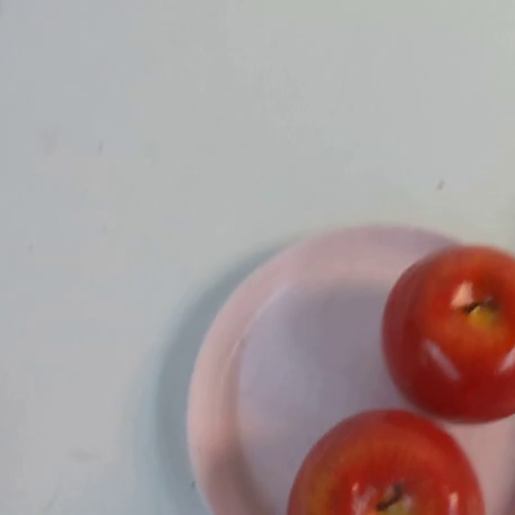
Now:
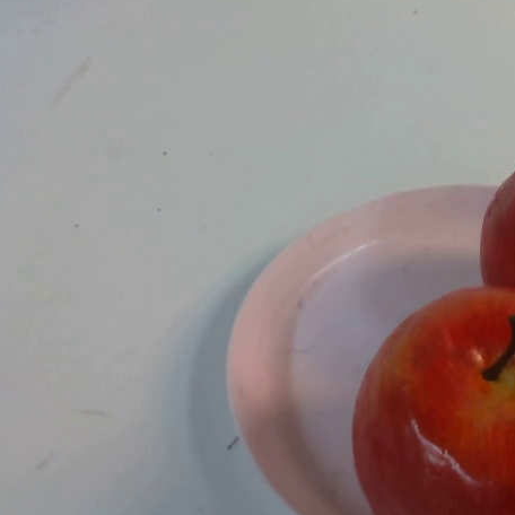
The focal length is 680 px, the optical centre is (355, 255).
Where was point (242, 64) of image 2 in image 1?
[161, 25]
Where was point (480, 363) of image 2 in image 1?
[376, 503]
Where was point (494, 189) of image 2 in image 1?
[404, 230]
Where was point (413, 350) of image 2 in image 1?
[329, 494]
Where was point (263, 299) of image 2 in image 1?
[209, 350]
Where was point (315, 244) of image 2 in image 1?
[250, 287]
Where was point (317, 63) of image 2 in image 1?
[239, 27]
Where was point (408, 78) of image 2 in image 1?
[331, 55]
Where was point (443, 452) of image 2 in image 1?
out of view
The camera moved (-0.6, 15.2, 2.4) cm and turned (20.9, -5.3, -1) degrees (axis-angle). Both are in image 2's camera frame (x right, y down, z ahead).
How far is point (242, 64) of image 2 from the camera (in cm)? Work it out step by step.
In image 1: (161, 25)
Lens distortion: small
With the camera's turn undone = (161, 25) rotated by (-20.9, 5.3, 1) degrees = (238, 281)
Parallax in y = 281 - 64 = 217 px
Pixels from centre = 281 - 255 = 26 px
Depth = (focal length * move down - pixels from centre * move ahead) / parallax = (680 * 15.2 - 26 * 2.4) / 217 = (10336 - 62.4) / 217 = 10273.6 / 217 = 47.3 cm
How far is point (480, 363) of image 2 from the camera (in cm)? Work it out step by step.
In image 1: (376, 503)
Lens distortion: small
With the camera's turn undone = (376, 503) rotated by (-20.9, 5.3, 1) degrees = (445, 850)
Parallax in y = 850 - 363 = 487 px
Pixels from centre = 850 - 255 = 595 px
Depth = (focal length * move down - pixels from centre * move ahead) / parallax = (680 * 15.2 - 595 * 2.4) / 487 = (10336 - 1428) / 487 = 8908 / 487 = 18.3 cm
